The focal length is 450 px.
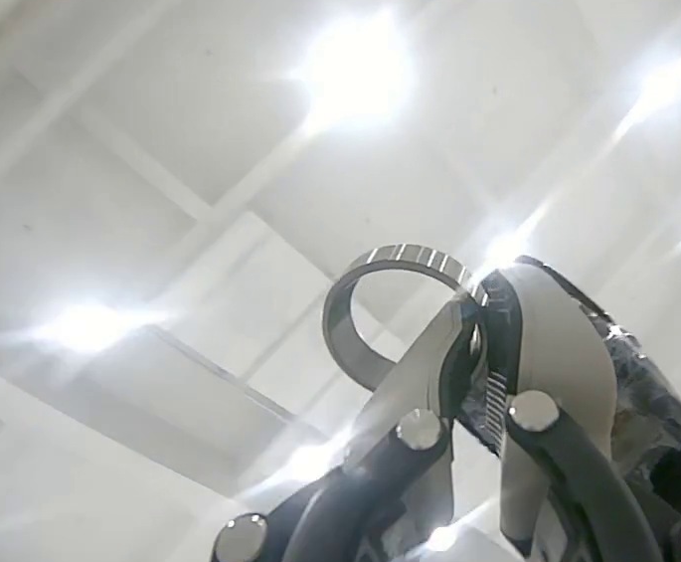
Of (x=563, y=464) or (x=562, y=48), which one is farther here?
(x=562, y=48)

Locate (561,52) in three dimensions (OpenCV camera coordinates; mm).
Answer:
(1441, -1537, 2656)

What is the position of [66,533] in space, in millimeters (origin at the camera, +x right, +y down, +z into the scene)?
(-1401, 1403, 3078)

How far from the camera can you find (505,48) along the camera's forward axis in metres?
2.661

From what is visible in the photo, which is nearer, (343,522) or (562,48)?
(343,522)

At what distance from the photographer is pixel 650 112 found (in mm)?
2711

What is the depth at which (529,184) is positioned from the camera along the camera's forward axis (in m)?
2.862

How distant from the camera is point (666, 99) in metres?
2.687

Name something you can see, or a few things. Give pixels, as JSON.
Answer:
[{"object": "metal ring", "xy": [404, 261]}]

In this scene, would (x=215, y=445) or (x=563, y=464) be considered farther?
(x=215, y=445)

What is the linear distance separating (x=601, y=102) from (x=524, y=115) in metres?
0.594

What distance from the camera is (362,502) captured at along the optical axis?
0.073 m

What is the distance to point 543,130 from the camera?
2.785 metres

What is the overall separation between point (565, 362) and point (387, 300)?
2.758 metres

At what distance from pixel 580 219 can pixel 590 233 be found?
146 millimetres

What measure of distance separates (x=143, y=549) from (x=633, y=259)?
12.387 ft

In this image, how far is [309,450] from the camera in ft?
10.252

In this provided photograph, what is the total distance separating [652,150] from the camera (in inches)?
109.75
